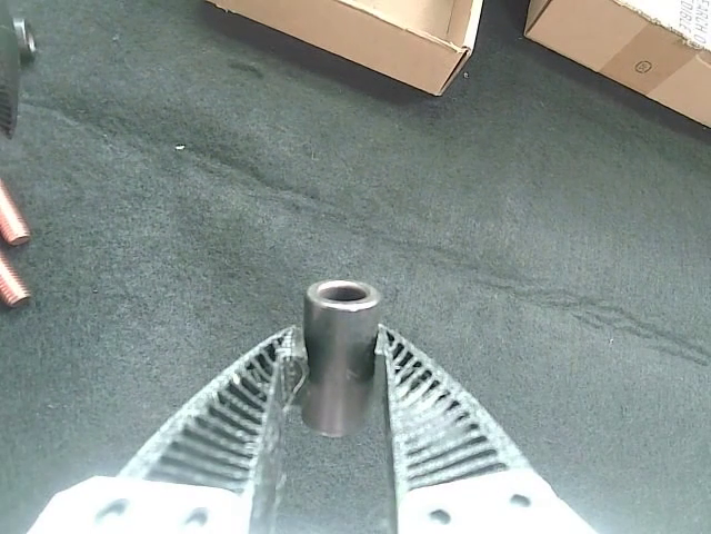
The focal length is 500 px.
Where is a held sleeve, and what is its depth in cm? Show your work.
Position in the image: (341, 373)
Endpoints: (335, 436), (343, 281)
Size in pixels = √((343 − 335)² + (436 − 281)²) = 155 px
Physical size ≈ 4.0 cm
Distance from the camera = focal length × physical size / size in pixels = 500 × 4.0 / 155 = 12.9 cm
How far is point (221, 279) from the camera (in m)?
0.240
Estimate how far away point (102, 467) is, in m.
0.199
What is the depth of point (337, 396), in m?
0.124
